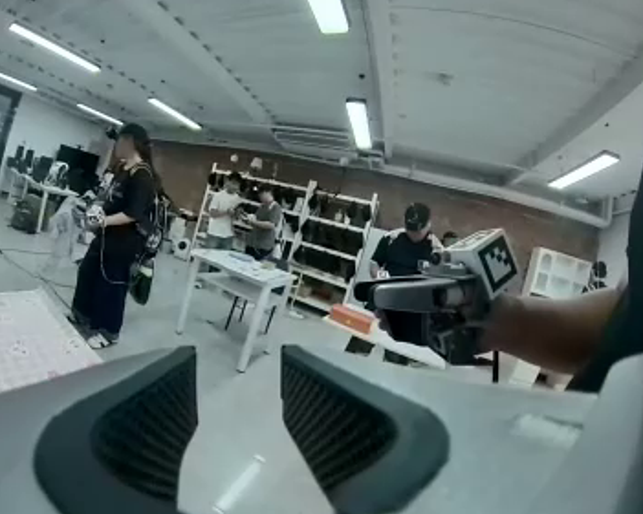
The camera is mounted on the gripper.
Find the depth of the spot at pixel x=297, y=55.
A. 232 cm
B. 371 cm
C. 594 cm

A

How far off is the spot at pixel x=154, y=90 from whoever took this picture?
A. 337 cm
B. 156 cm

A

Work out how far the spot at pixel x=391, y=55 is from the camera's viewpoint.
A. 191 cm
B. 339 cm

A

Would you say the spot at pixel x=288, y=438 sits under 80 cm away from the camera?
A. Yes
B. No

B

I need to know: is the spot at pixel x=206, y=123 over 700 cm from the camera?
A. No
B. Yes

A

How far is the spot at pixel x=391, y=55 located from the spot at pixel x=154, y=90?
A. 140 cm
B. 602 cm
C. 370 cm
D. 228 cm

C

Please identify which of the spot at pixel x=314, y=456 and the spot at pixel x=103, y=4 is nearest the camera.
A. the spot at pixel x=314, y=456
B. the spot at pixel x=103, y=4

A

